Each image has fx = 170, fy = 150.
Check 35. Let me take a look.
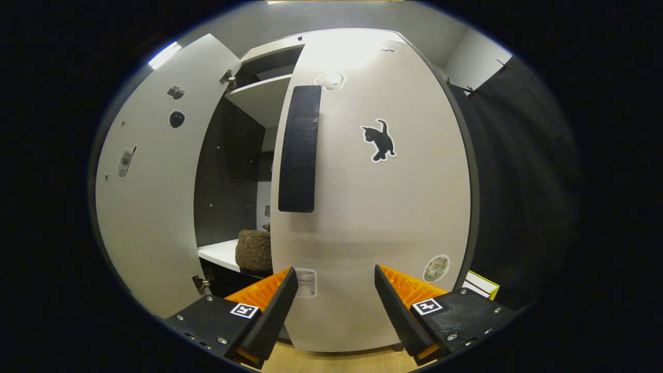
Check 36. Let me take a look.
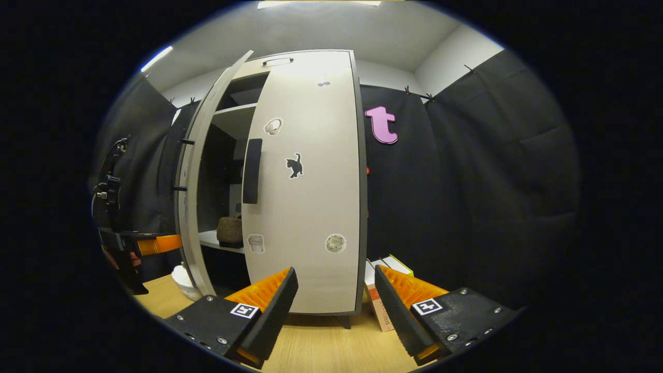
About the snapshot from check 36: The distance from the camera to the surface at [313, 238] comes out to 32.0 cm.
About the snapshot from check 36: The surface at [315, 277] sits 31.4 cm from the camera.
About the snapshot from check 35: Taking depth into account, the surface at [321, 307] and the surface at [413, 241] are 14.0 cm apart.
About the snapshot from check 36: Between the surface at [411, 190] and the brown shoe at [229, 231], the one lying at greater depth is the surface at [411, 190].
